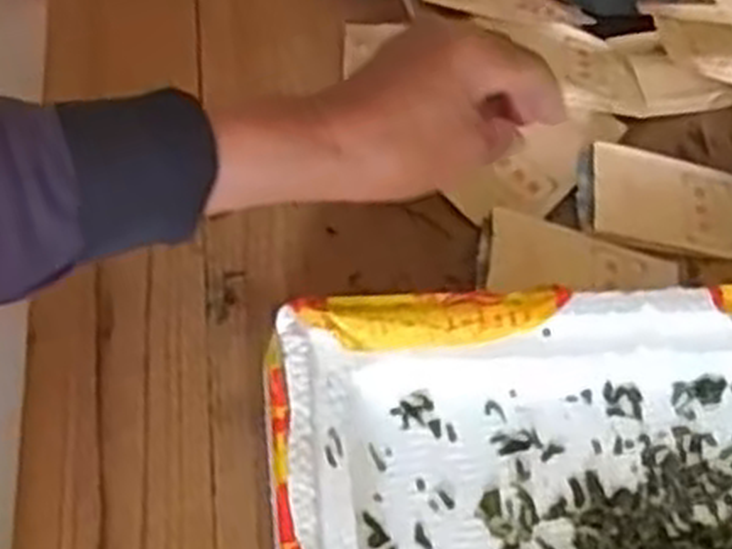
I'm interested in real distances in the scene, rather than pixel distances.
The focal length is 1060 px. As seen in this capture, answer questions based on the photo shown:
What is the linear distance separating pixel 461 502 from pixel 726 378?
151 mm

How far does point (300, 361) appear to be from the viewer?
1.522 feet

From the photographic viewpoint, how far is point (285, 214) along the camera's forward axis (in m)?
0.553

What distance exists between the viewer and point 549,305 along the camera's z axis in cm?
49.6

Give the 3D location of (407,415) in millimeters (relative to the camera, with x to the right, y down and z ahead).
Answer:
(19, 65, 490)

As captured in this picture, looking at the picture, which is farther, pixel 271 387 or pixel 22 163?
pixel 271 387

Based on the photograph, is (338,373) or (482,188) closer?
(338,373)

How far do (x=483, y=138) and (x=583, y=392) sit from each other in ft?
0.432

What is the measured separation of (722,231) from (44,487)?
0.381 metres

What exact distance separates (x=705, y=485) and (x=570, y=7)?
289 millimetres

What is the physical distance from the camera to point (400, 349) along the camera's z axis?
1.591ft

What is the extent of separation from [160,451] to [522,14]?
319 mm

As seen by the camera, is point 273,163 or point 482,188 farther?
point 482,188

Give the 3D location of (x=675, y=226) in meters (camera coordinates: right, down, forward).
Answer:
(0.168, -0.026, 0.582)

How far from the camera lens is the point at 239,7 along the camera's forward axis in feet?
2.029

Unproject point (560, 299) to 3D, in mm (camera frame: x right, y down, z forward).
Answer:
(90, 11, 498)

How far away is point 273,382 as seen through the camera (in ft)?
1.504

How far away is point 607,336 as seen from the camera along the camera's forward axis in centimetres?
50.4

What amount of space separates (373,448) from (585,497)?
0.099 metres

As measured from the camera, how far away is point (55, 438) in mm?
483

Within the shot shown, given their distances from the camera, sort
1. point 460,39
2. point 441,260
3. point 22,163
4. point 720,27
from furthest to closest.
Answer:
point 720,27, point 441,260, point 460,39, point 22,163

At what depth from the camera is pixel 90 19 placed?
0.616 metres

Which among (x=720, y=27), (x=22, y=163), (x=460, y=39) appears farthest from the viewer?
(x=720, y=27)
